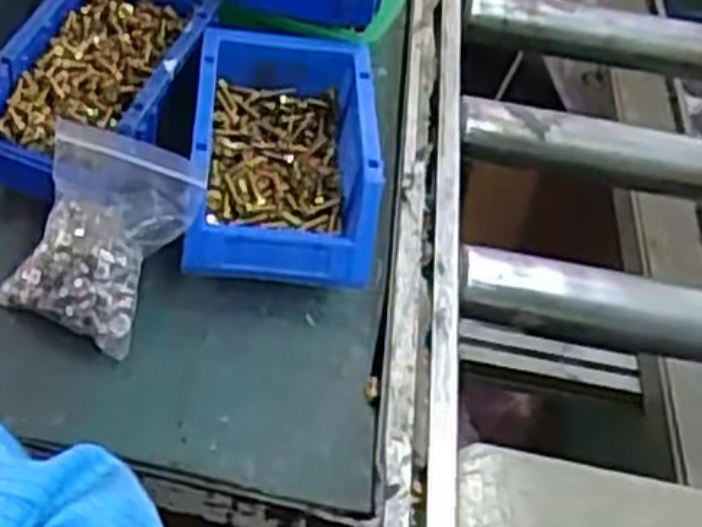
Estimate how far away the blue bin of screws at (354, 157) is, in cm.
60.2
